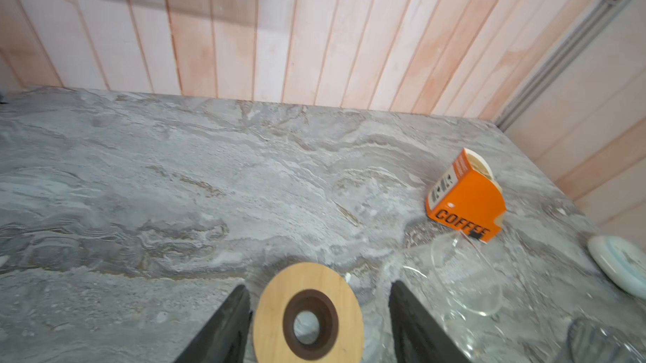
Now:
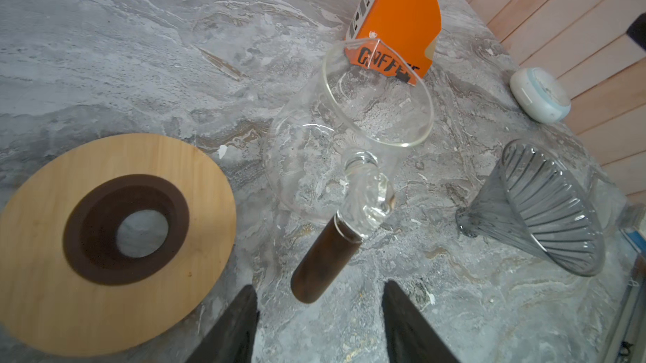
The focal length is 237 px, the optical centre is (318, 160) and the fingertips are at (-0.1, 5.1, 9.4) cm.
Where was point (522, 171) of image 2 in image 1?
[600, 353]
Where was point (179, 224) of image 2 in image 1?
[333, 328]
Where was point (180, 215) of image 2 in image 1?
[334, 322]
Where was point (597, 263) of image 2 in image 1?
out of view
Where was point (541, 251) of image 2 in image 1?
out of view
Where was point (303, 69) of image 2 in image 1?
[398, 220]
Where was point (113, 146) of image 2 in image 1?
[302, 269]
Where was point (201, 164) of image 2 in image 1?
[344, 289]
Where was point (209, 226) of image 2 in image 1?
[349, 334]
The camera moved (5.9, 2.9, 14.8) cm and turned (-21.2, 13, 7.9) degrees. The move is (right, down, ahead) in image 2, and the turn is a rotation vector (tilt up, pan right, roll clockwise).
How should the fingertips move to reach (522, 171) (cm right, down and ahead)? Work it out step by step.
In image 1: (600, 353)
Lens distortion: small, but non-square pixels can throw off triangulation
Estimated depth ≈ 23.9 cm
Right of the camera = (x - centre x) * depth / focal length = (522 - 318) * 23.9 / 237 = 20.6 cm
Down from the camera = (y - centre y) * depth / focal length = (171 - 160) * 23.9 / 237 = 1.1 cm
Offset = (right, down, depth) - fingertips = (20.6, 1.1, 23.9) - (-0.1, 5.1, 9.4) = (20.7, -4.0, 14.5) cm
Between the fingers? no
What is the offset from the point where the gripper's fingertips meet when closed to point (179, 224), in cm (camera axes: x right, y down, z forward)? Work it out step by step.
In image 1: (333, 328)
Lens distortion: small
Without the rotation = (333, 328) rotated by (21.2, -13, -7.9) degrees = (294, 220)
Shift in x = 294 - 179 = 115 px
Pixels from centre = 294 - 318 = -24 px
Depth = (focal length * move right - pixels from centre * move ahead) / shift = (237 * 5.9 - (-24) * 14.8) / 115 = (1398.3 - (-355.2)) / 115 = 1753.5 / 115 = 15.2 cm
Right of the camera ≈ -8.9 cm
Down from the camera ≈ 3.8 cm
Offset = (right, down, depth) - fingertips = (-8.9, 3.8, 15.2) - (-0.1, 5.1, 9.4) = (-8.8, -1.3, 5.8) cm
Between the fingers? no
